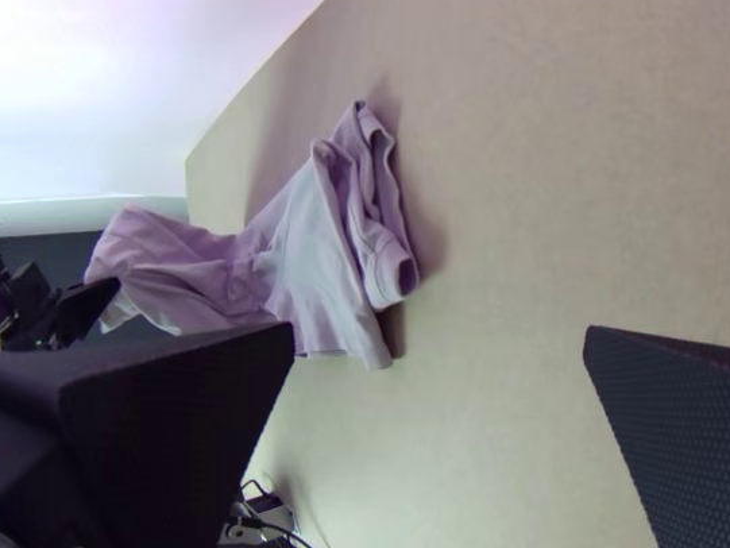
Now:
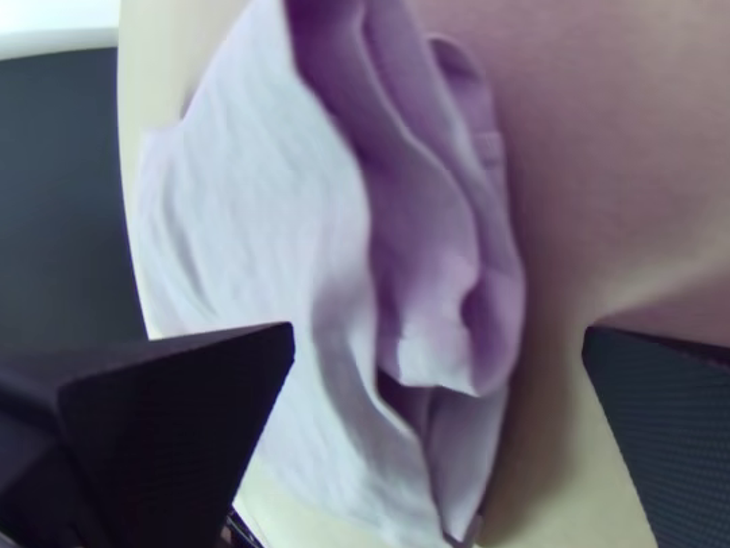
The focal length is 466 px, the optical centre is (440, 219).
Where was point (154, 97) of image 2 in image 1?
[239, 212]
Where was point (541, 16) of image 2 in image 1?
[404, 86]
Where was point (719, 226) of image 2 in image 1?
[456, 115]
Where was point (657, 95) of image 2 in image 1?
[433, 91]
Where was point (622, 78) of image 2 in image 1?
[425, 92]
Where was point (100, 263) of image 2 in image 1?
hidden
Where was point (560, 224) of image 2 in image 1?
[421, 143]
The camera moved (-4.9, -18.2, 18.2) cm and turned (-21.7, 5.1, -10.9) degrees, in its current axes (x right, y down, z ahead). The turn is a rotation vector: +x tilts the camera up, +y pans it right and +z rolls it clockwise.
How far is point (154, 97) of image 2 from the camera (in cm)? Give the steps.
Same point in image 1: (239, 212)
Lens distortion: too large to triangulate
Depth ≈ 36.5 cm
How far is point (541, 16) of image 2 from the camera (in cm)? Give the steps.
Same point in image 1: (404, 86)
Lens distortion: too large to triangulate
Depth ≈ 10.2 cm
